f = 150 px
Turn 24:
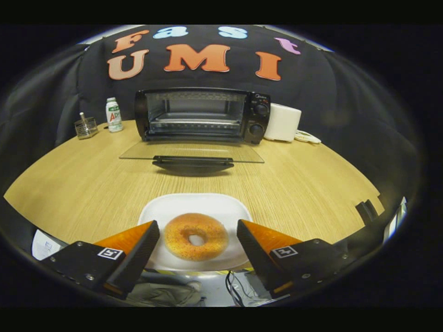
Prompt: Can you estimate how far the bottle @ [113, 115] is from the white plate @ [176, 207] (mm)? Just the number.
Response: 534

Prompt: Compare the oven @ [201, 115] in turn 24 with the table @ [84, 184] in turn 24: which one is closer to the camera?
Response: table

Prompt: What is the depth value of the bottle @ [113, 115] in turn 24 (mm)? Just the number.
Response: 458

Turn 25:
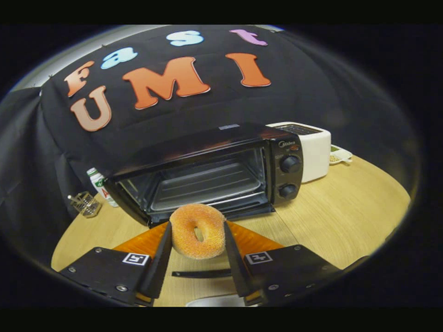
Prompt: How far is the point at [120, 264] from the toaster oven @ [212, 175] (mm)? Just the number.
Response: 338

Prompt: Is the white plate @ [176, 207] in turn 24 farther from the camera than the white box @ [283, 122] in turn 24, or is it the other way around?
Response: white box

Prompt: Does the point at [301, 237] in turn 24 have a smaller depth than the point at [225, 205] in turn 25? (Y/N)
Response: Y

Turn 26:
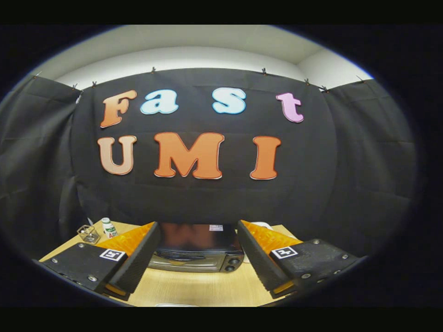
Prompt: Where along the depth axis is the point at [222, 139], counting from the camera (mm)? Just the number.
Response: 821

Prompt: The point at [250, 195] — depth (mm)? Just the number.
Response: 868

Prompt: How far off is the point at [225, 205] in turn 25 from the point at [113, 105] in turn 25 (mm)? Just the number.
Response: 814

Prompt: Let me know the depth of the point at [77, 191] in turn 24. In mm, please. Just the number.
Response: 202

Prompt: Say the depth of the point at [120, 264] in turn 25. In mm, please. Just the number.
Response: 52

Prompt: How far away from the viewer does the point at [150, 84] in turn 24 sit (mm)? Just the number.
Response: 731

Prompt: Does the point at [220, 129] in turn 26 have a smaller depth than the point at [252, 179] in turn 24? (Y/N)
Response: N

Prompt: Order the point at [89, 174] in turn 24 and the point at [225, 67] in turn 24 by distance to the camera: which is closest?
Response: point at [89, 174] in turn 24

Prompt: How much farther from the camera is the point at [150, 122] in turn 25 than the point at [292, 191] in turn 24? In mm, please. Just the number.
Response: 408

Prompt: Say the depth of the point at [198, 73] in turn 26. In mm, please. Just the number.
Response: 771

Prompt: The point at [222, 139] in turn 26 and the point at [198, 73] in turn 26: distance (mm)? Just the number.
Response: 517

